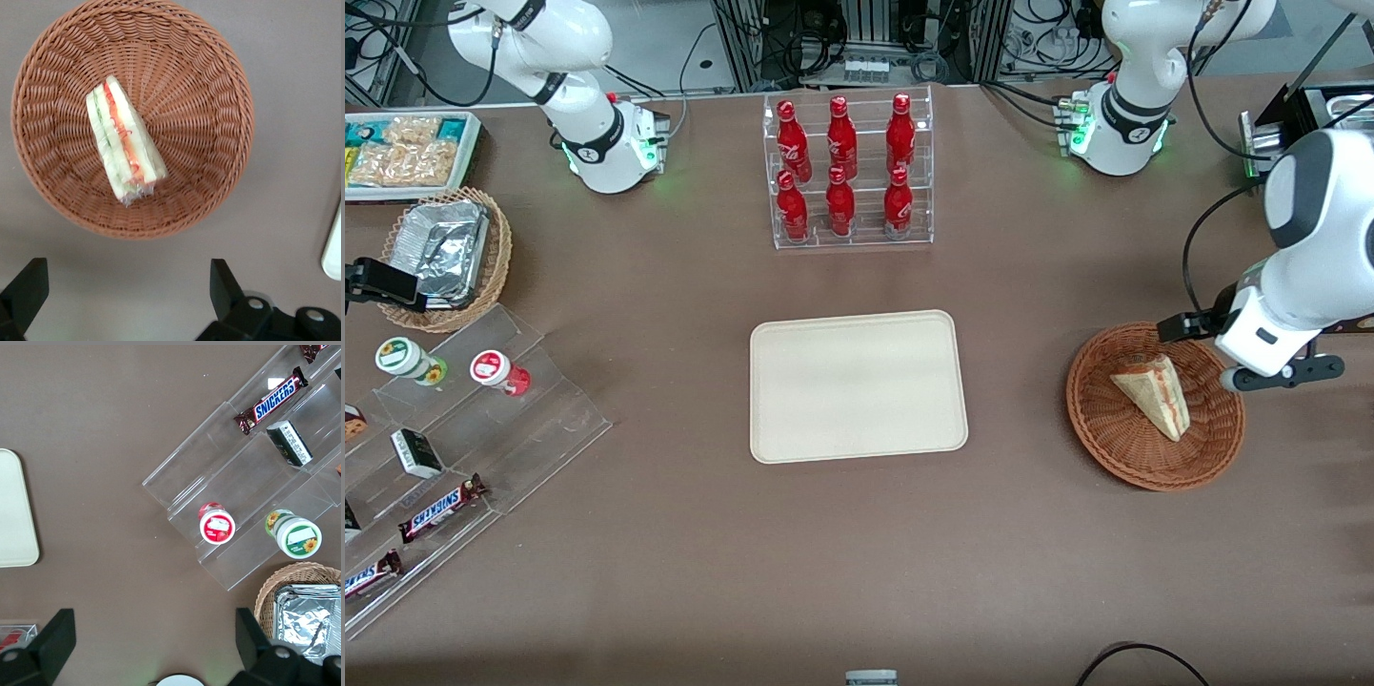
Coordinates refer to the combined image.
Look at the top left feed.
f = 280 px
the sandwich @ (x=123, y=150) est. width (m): 0.058
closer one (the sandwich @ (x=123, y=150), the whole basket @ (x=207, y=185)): sandwich
